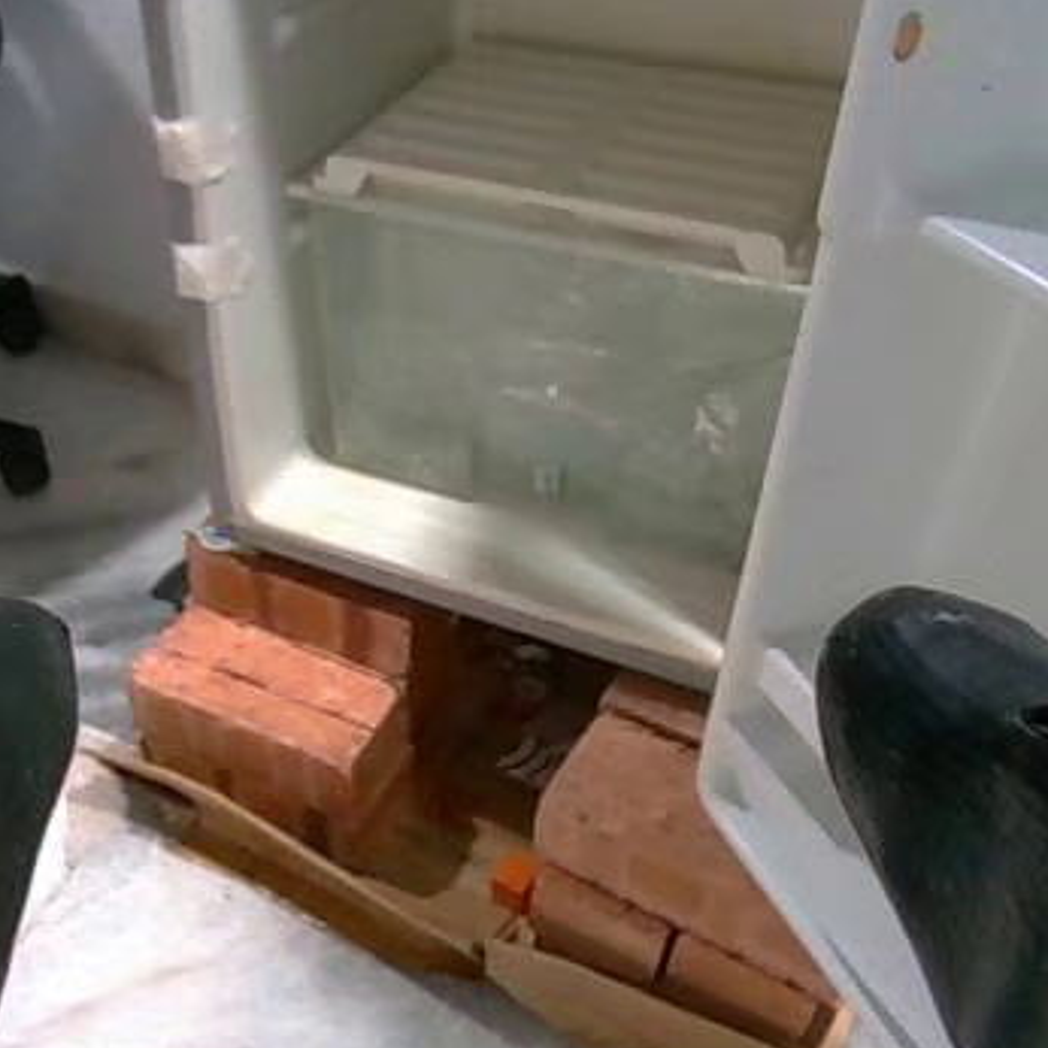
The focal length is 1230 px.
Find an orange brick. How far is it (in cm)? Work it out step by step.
Pixel: (580, 925)
Endpoints: (534, 900), (661, 963)
Size in pixels = √((661 − 534)² + (963 − 900)²) = 142 px
True size ≈ 9.1 cm
Distance = focal length × true size / size in pixels = 1230 × 9.1 / 142 = 78.8 cm
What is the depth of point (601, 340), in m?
0.784
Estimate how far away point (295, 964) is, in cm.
90.0
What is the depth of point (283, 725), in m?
0.905
